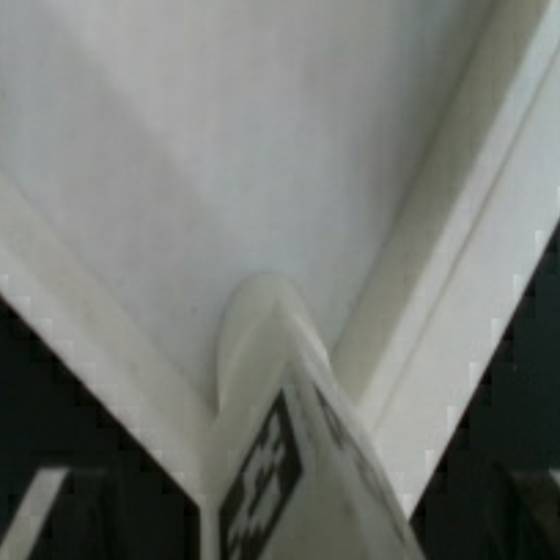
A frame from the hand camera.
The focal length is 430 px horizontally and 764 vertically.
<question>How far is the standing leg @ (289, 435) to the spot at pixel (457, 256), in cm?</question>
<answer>7.0</answer>
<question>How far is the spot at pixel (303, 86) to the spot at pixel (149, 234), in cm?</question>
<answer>5.6</answer>
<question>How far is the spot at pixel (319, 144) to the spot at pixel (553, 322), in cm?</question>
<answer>10.1</answer>
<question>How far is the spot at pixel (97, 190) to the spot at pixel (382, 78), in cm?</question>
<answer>9.2</answer>
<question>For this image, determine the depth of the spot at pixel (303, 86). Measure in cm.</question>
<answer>13.8</answer>
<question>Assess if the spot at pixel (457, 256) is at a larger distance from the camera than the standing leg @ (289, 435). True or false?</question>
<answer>true</answer>
